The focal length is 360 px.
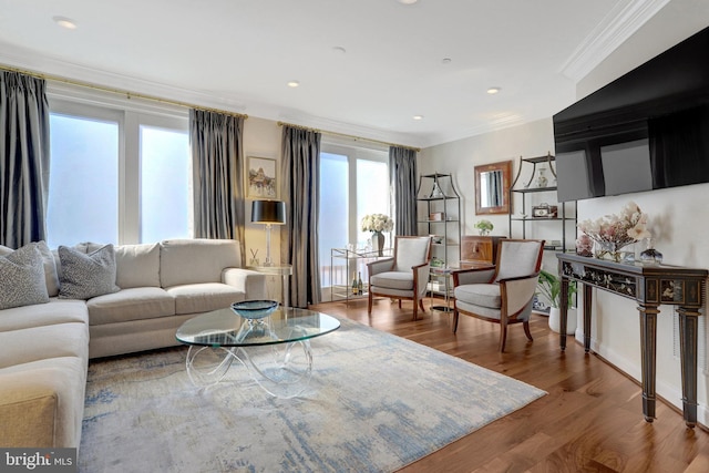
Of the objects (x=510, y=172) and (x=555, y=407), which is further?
(x=510, y=172)

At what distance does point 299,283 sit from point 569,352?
10.1ft

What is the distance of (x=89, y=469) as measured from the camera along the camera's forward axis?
155 cm

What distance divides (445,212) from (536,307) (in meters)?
1.90

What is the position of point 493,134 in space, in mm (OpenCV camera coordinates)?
(1974, -1447, 5160)

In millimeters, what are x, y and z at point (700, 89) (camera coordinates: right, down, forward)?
(1833, -780, 1925)

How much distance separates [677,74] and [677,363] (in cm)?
168

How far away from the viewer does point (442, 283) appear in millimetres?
5625

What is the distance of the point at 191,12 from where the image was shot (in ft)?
8.44

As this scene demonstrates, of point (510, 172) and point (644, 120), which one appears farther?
point (510, 172)

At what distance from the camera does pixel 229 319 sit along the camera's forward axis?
254 centimetres

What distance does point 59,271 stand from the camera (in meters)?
3.00

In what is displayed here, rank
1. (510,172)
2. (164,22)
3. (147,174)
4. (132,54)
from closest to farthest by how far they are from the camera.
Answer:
(164,22) → (132,54) → (147,174) → (510,172)

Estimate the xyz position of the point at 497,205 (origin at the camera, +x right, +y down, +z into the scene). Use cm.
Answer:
(199, -43, 505)

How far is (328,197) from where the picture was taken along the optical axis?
5.33m

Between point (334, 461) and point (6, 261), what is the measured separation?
262 centimetres

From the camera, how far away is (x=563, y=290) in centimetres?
311

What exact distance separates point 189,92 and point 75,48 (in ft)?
3.47

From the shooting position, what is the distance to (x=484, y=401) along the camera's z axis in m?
2.17

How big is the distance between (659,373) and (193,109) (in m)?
4.71

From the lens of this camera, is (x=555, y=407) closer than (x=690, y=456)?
No

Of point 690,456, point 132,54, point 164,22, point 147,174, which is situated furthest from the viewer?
point 147,174

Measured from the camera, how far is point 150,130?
3945 millimetres
